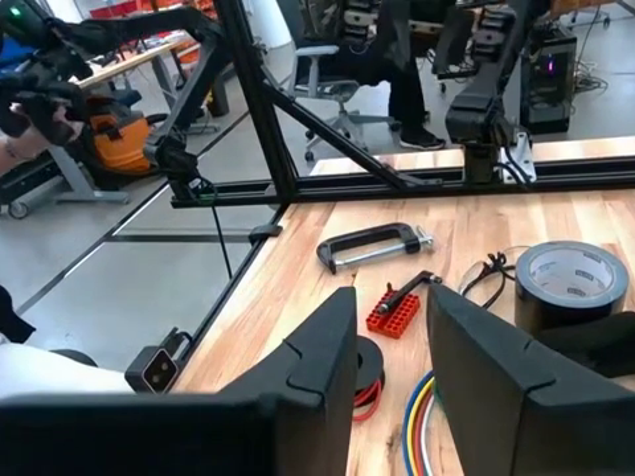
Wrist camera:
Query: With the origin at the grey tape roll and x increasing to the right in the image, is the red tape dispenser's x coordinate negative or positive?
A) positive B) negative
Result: B
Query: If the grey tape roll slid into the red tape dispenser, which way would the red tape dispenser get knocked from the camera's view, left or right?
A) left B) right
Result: A
